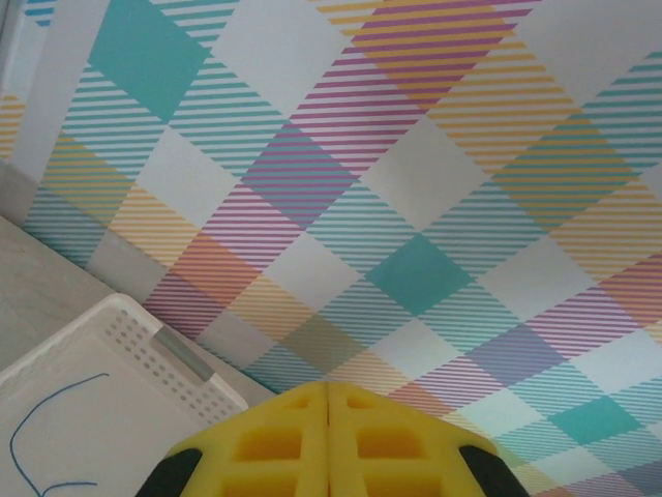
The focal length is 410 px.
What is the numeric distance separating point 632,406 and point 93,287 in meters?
0.718

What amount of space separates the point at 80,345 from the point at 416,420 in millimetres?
493

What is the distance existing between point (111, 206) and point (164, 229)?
0.219 feet

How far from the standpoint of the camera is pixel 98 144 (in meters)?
0.426

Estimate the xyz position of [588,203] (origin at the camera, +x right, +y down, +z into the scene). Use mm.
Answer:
(246, -43, 376)

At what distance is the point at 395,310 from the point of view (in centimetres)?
49.4

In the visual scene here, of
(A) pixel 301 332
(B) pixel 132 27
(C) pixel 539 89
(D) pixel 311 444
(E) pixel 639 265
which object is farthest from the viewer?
(A) pixel 301 332

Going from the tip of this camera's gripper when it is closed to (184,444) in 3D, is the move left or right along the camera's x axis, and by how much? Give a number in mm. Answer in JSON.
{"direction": "left", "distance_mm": 23}

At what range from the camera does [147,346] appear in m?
0.467

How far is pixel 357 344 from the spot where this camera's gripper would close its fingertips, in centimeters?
45.8

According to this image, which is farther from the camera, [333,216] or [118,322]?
[118,322]

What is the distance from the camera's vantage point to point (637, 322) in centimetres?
44.6

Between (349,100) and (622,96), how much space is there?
0.219 meters

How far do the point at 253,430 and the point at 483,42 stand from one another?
34.0 centimetres

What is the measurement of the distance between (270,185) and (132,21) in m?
0.187

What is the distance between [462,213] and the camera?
0.404 metres

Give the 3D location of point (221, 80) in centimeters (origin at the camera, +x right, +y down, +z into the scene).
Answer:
(-9.3, -15.3, 36.5)

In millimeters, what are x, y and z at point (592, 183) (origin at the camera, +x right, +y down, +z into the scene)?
(242, -60, 365)

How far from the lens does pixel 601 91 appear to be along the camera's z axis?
32.1cm

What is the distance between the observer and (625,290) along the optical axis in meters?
0.424

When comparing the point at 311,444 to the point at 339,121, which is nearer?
the point at 311,444

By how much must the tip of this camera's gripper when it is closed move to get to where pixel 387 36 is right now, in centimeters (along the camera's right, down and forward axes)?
(4.9, -20.6, 23.1)

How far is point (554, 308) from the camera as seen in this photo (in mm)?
453

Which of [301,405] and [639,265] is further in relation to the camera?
[639,265]

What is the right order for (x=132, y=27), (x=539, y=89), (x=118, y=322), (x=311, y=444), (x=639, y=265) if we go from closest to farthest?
1. (x=311, y=444)
2. (x=539, y=89)
3. (x=132, y=27)
4. (x=639, y=265)
5. (x=118, y=322)

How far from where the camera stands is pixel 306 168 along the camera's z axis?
0.403 meters

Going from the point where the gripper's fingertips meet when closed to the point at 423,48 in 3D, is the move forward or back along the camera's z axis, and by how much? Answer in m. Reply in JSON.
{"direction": "forward", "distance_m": 0.231}
